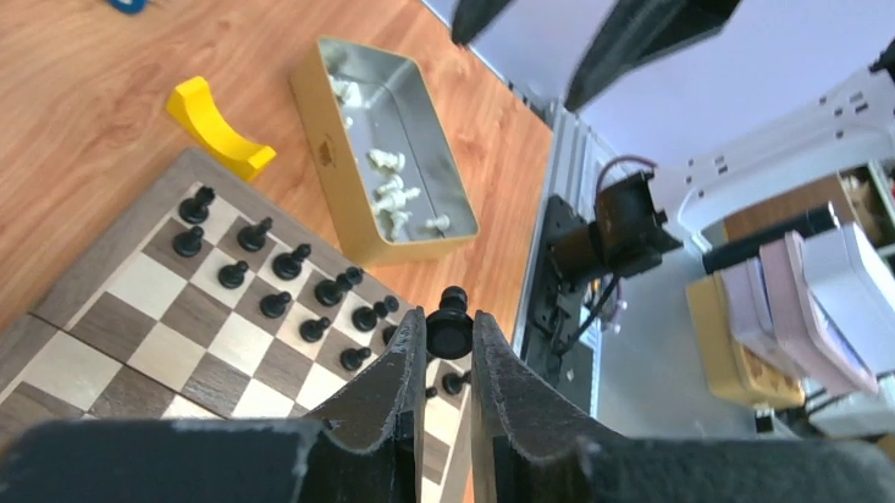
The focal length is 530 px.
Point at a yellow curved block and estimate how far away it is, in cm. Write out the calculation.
Location: (243, 155)
Edge pixels: (177, 86), (260, 170)
Size in the image = sqrt((260 - 177)^2 + (170 - 86)^2) = 118 px
Actual size: about 7.7 cm
Depth = focal length * actual size / size in the image = 530 * 7.7 / 118 = 34.6 cm
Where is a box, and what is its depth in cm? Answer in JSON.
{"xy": [384, 119], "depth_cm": 51.8}
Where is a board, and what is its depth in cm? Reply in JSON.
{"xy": [143, 344], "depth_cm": 28.4}
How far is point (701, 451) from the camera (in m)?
0.034
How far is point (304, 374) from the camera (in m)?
0.339
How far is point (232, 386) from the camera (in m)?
0.306
